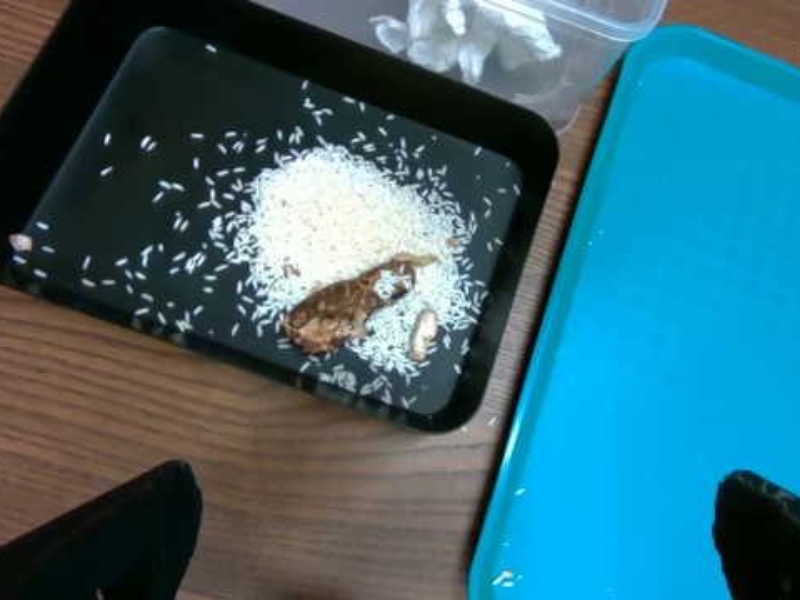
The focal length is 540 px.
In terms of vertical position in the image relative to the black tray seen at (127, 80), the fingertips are further down.
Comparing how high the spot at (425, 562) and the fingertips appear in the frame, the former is lower.
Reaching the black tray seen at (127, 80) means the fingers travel 0.19 metres to the left, 0.05 metres up and 0.26 metres forward.
